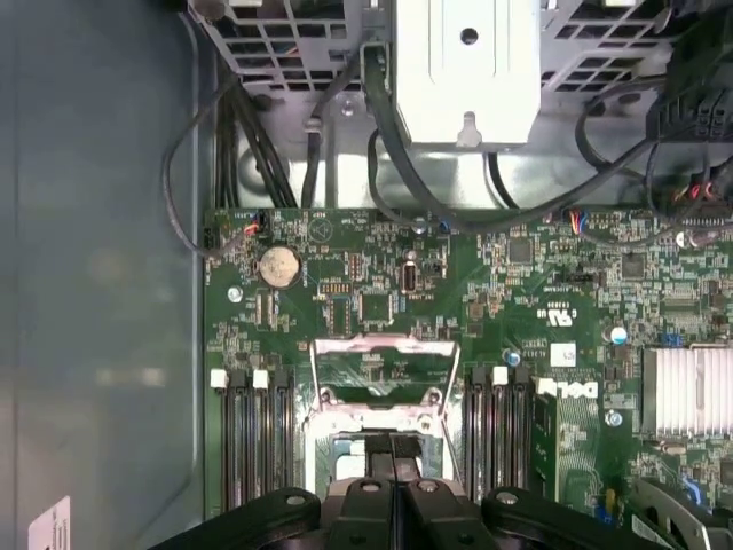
<question>Is the surface at (593, 180) nearer to the camera than the surface at (10, 319), or the other way round?</question>
<answer>The surface at (10, 319)</answer>
<question>How far is the surface at (273, 280) from where the picture was taken?</question>
<answer>23.1 centimeters</answer>
<question>Does the surface at (502, 454) or the surface at (343, 54) sit farther from the camera?</question>
<answer>The surface at (502, 454)</answer>
